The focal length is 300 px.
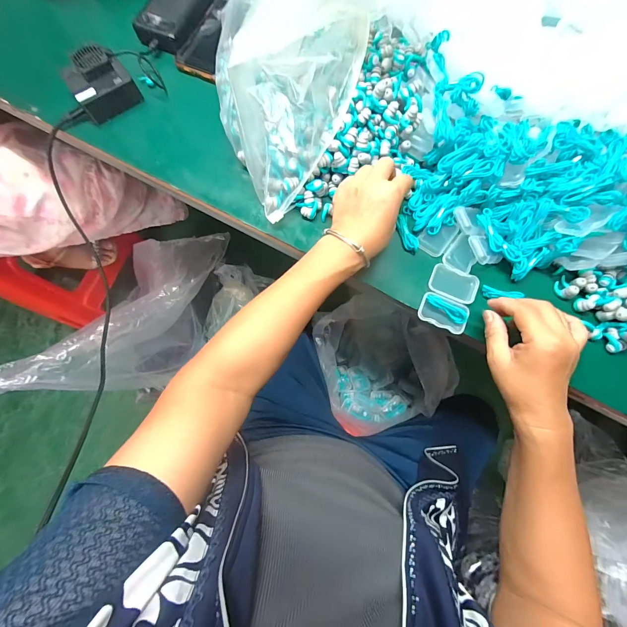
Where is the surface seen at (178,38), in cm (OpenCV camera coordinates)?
(-19.5, -39.5, 43.6)

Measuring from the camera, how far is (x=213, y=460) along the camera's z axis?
0.249 metres

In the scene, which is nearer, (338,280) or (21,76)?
(338,280)

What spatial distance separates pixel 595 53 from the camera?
0.425 m

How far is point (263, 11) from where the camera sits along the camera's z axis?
290 mm

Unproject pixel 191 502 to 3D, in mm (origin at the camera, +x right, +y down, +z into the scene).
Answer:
(-86, 133, 214)

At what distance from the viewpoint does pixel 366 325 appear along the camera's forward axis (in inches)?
26.25

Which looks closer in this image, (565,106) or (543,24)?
(565,106)

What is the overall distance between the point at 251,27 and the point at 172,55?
0.780 feet

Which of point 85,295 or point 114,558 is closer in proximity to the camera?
point 114,558

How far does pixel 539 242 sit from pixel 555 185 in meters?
0.064

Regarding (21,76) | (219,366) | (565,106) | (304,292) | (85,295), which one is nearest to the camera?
(219,366)

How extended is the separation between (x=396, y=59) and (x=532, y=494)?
498 millimetres

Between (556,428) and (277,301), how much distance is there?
0.286m

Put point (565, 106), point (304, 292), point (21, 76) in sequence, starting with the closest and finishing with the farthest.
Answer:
point (304, 292)
point (565, 106)
point (21, 76)

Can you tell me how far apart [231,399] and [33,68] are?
599 mm

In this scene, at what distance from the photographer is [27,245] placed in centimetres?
63.8

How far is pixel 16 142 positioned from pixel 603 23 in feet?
3.336

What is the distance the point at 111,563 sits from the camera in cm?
15.9

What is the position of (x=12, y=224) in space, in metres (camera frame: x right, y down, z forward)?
(-0.600, -0.176, 0.602)

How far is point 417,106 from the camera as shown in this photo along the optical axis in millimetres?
361

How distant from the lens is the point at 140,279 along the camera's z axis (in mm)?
889

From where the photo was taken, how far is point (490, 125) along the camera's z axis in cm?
36.0
